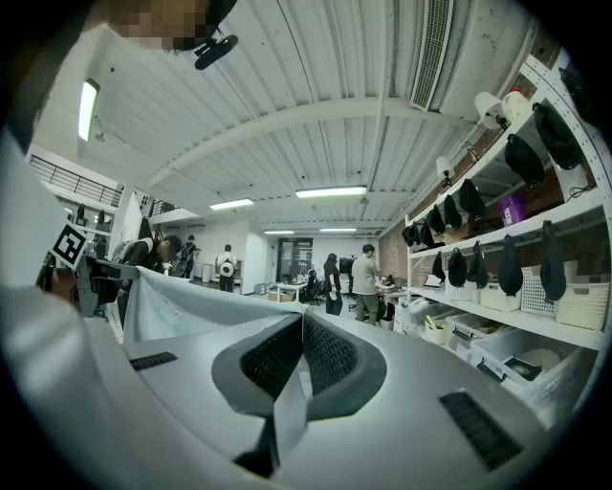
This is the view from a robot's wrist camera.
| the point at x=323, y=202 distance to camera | 339 cm |
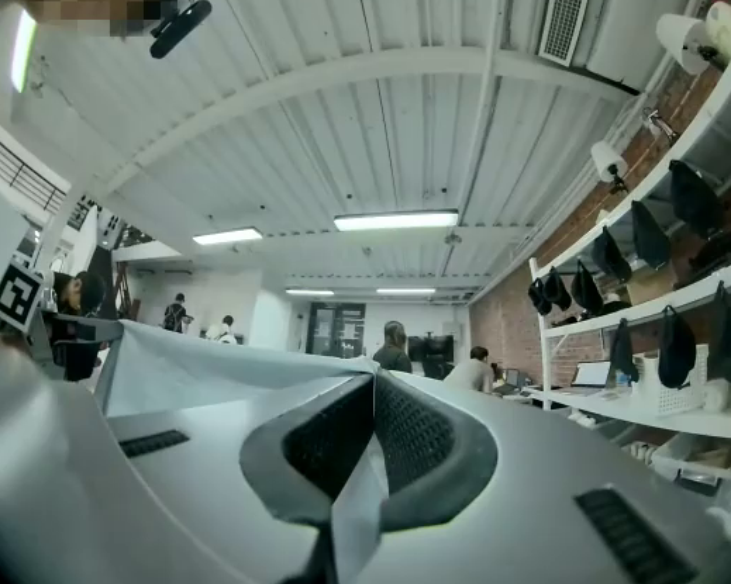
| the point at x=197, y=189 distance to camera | 206 cm |
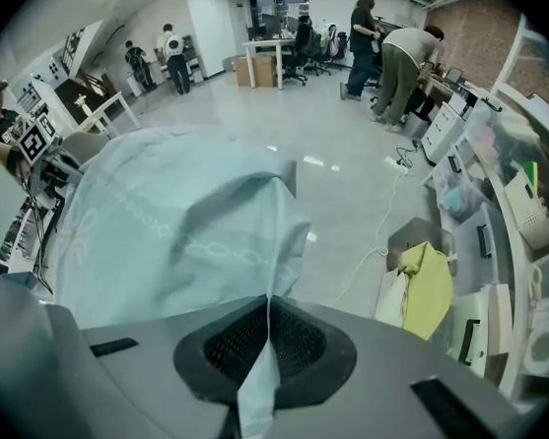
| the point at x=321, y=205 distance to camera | 90 cm |
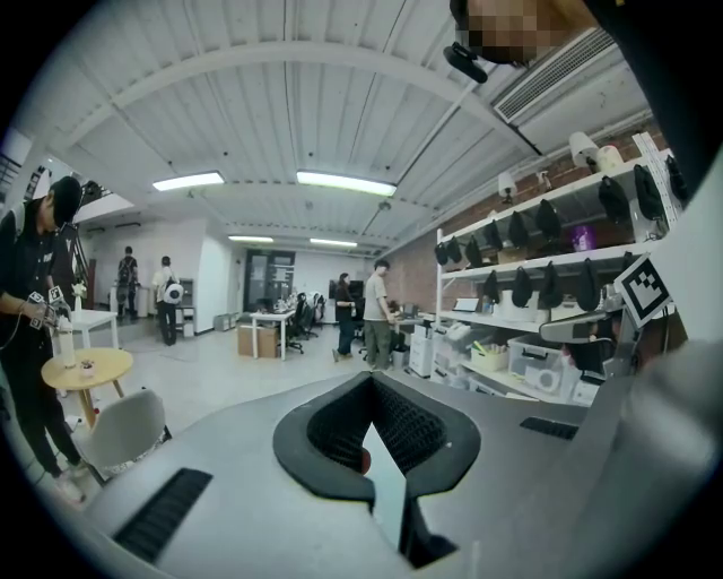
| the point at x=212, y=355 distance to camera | 218 cm |
